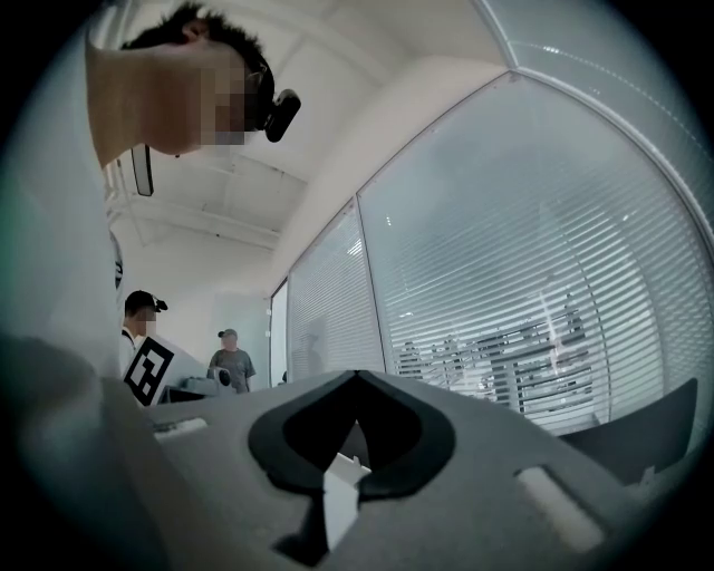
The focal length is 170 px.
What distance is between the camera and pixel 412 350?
0.576 metres

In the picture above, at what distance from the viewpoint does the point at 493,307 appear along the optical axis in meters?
0.398

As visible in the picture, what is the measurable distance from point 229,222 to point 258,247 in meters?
0.654

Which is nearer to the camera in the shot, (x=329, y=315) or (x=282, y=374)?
(x=329, y=315)

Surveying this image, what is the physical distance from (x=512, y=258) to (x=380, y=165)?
0.870 metres

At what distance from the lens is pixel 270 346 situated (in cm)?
215.1

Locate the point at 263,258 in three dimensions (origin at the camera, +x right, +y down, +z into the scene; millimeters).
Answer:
(-1663, -476, 2701)

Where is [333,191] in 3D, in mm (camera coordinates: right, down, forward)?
(-224, -815, 1338)

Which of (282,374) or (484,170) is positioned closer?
(484,170)

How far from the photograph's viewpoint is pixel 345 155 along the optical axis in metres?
1.311

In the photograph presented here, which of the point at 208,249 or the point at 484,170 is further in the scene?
the point at 208,249

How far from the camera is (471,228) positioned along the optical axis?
47.5 centimetres

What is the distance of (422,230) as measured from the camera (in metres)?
0.623

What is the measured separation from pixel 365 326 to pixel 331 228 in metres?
0.802

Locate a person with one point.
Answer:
(232, 363)

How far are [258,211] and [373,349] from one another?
8.691 feet

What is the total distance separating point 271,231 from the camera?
2573 mm

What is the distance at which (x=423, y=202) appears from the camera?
63.4 centimetres
